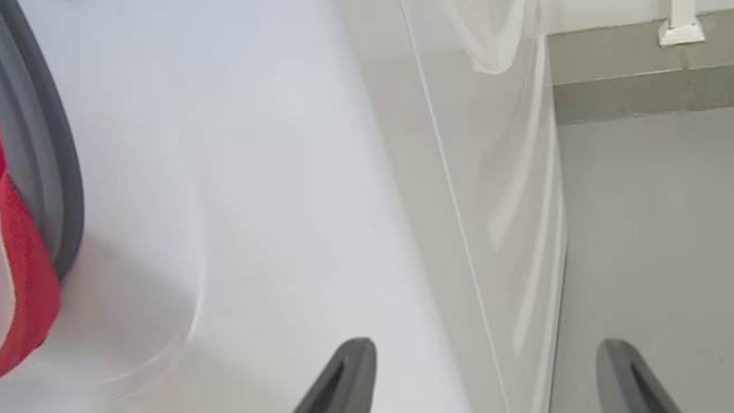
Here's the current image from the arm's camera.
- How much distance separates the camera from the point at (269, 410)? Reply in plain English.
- In this image, the depth of the point at (269, 410) is roughly 31.8 cm.
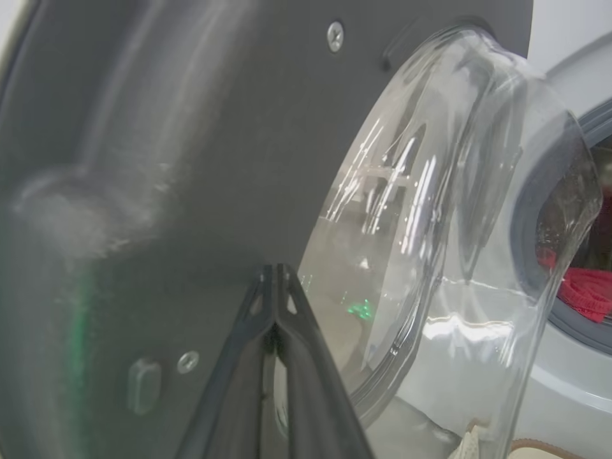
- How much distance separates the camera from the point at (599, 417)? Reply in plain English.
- In this image, the depth of the point at (599, 417) is roughly 44.5 cm.
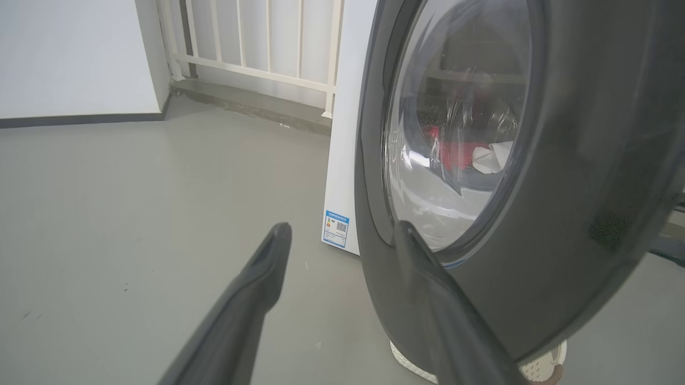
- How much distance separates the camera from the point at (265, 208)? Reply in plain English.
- In this image, the depth of the point at (265, 208) is roughly 92.5 cm.
